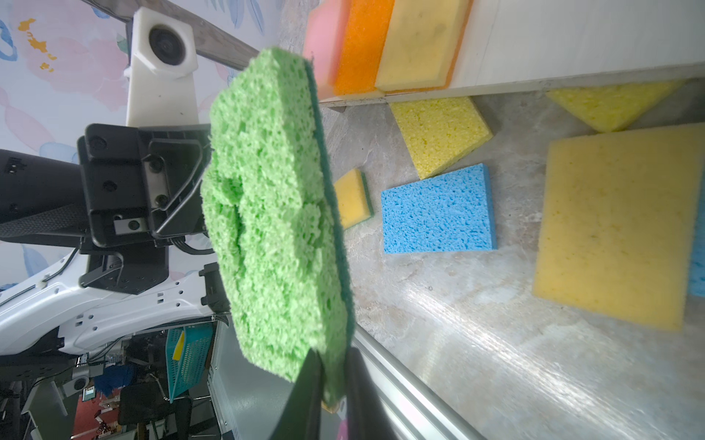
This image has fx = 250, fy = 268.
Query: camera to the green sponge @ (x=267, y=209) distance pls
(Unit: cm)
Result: Somewhere near 9.9 cm.
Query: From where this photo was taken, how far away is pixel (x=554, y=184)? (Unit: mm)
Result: 194 mm.
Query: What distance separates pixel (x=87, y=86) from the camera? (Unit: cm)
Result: Looks like 47.8 cm.
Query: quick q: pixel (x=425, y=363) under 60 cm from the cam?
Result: Yes.
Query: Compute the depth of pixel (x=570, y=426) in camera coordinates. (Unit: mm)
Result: Pixel (x=570, y=426) sits about 191 mm away.
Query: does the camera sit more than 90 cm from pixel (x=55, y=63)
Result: No.
